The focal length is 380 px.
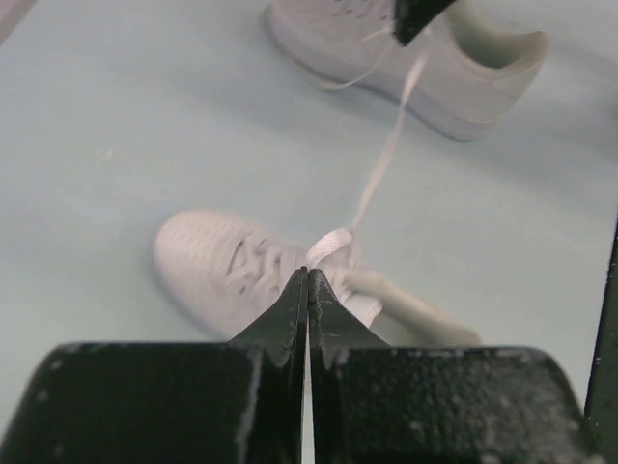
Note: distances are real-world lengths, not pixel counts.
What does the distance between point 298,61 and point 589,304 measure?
40.4 centimetres

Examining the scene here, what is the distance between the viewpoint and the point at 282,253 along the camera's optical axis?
0.28 meters

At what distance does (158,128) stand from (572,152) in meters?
0.46

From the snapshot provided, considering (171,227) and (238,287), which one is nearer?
(238,287)

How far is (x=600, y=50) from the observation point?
47.1 cm

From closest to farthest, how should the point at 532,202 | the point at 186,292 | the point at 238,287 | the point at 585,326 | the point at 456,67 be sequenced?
the point at 238,287 → the point at 186,292 → the point at 456,67 → the point at 585,326 → the point at 532,202

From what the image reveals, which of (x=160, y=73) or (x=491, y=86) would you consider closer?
(x=491, y=86)

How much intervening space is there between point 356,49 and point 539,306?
318mm

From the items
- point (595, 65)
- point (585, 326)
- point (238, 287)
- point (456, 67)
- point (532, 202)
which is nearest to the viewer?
point (238, 287)

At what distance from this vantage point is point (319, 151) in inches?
15.91

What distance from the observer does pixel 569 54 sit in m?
0.47

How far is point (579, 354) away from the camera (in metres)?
0.37

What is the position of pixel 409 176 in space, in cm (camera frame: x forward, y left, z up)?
(40.4, -10.5, 6.3)

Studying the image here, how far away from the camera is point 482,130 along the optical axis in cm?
39.9

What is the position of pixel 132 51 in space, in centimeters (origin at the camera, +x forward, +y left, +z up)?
(42.1, 20.2, 20.6)

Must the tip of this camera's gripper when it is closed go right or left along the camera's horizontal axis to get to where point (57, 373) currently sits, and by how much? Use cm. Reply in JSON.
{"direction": "left", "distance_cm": 2.1}

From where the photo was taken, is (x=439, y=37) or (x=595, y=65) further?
(x=595, y=65)

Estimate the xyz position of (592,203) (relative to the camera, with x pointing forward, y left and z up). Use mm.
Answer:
(412, -309, 35)

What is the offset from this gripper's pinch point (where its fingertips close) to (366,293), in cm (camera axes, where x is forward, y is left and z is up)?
(11.2, -3.9, -2.3)

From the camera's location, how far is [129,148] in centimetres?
38.9

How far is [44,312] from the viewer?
1.115 ft

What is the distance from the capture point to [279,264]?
0.28 meters

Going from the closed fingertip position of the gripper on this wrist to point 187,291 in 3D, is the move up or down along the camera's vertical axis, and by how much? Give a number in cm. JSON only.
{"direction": "down", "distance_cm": 3.0}

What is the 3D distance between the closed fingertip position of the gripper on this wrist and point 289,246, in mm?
138

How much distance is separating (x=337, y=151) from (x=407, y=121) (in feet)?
0.29

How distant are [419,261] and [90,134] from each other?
1.194 ft

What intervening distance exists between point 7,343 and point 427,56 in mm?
458
